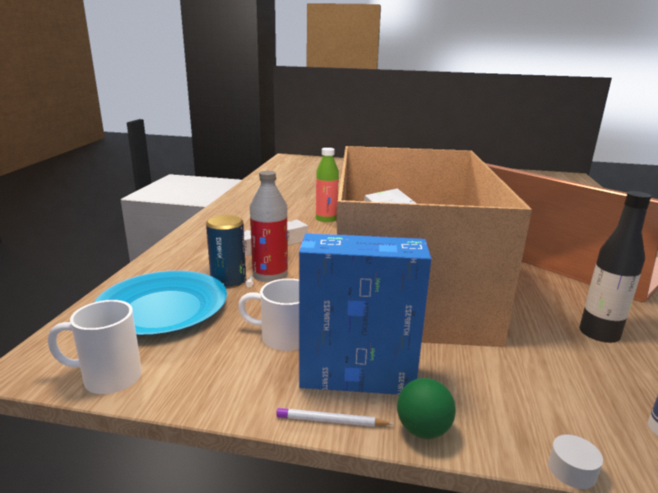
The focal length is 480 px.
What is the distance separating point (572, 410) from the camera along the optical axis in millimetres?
607

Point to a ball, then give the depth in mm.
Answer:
(426,408), 525 mm

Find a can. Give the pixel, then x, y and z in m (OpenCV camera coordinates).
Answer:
[226,250], at (-0.180, 0.007, 0.848)

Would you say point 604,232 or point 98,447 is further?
point 98,447

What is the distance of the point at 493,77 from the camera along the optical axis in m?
1.692

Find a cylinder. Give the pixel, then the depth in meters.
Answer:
[575,461], 0.499 meters

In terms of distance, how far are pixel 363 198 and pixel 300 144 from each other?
3.070ft

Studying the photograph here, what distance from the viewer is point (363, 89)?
5.863 ft

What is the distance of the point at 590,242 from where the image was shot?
0.880m

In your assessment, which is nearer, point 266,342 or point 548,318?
point 266,342

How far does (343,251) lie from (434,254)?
0.579ft

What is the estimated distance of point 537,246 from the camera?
0.971 metres

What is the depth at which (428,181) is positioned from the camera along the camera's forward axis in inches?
40.18

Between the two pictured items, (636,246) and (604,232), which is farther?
(604,232)

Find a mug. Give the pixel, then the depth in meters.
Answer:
(102, 346), 0.588 meters

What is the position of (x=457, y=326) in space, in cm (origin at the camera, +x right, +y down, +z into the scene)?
(19.3, 12.0, 72.2)

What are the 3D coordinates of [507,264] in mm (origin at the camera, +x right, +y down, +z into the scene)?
(251, 25, 678)

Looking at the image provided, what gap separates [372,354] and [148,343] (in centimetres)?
34.2

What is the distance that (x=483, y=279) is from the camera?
0.689 metres

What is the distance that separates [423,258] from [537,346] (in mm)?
314

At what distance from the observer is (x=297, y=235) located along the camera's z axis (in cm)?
107.8
